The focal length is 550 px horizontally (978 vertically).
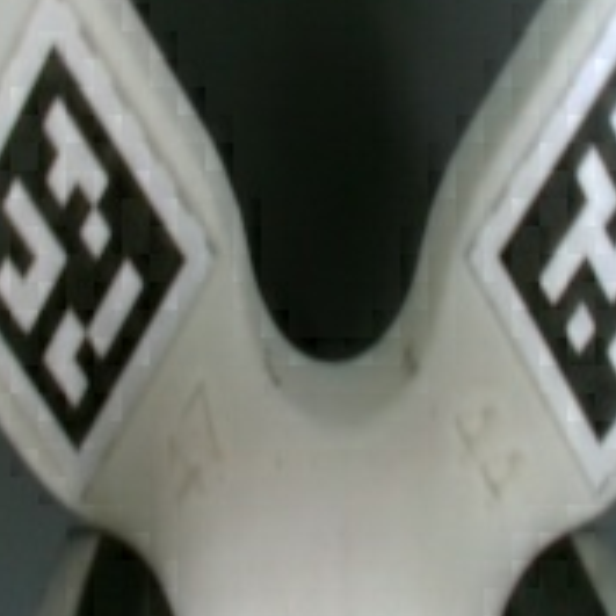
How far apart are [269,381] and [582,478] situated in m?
0.040

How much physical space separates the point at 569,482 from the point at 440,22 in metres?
0.054

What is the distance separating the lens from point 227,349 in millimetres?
67

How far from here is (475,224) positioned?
0.063 meters

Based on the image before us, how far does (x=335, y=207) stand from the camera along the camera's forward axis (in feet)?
0.354

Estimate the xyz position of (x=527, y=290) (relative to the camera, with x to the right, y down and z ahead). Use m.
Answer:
(0.026, -0.001, 0.065)

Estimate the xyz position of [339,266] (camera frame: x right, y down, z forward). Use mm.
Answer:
(6, -5, 110)

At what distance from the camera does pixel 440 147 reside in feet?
0.353

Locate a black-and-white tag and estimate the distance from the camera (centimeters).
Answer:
[67, 224], 6.2 centimeters

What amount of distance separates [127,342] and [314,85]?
0.170 ft

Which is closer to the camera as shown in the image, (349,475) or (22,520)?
(349,475)

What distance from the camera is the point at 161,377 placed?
67mm

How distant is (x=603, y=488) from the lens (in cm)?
7.0

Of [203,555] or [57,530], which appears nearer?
[203,555]

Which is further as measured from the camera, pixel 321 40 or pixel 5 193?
pixel 321 40

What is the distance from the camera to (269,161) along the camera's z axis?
0.106m

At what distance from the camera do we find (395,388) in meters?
0.071

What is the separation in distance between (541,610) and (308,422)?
3.3 cm
